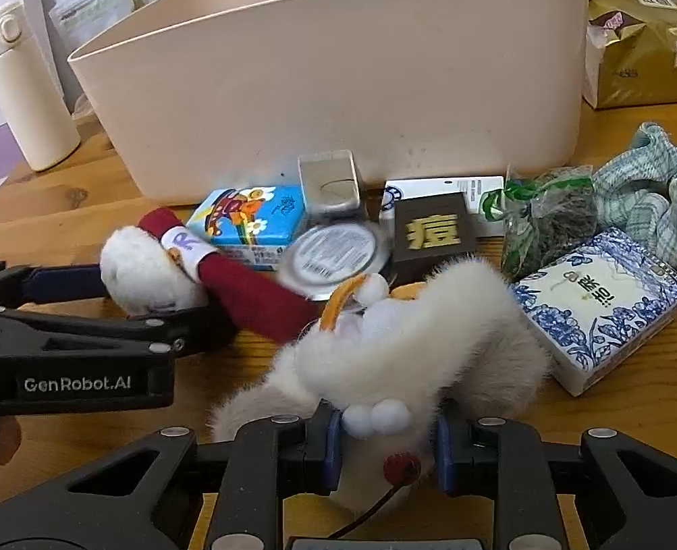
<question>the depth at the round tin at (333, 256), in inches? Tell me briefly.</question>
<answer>In this image, the depth of the round tin at (333, 256) is roughly 8.5 inches.</answer>
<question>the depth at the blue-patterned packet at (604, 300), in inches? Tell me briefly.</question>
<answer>In this image, the depth of the blue-patterned packet at (604, 300) is roughly 6.3 inches.</answer>
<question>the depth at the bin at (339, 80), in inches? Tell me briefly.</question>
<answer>In this image, the depth of the bin at (339, 80) is roughly 8.8 inches.</answer>
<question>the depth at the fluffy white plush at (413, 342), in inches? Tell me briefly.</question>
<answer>In this image, the depth of the fluffy white plush at (413, 342) is roughly 4.6 inches.</answer>
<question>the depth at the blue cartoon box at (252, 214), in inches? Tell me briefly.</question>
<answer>In this image, the depth of the blue cartoon box at (252, 214) is roughly 9.9 inches.</answer>
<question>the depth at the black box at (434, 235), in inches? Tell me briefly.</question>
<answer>In this image, the depth of the black box at (434, 235) is roughly 8.3 inches.</answer>
